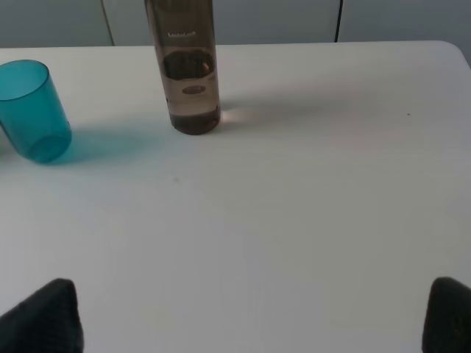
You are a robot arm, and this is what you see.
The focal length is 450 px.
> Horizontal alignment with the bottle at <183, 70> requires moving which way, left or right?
left
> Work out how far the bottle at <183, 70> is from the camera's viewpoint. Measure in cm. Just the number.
46.5
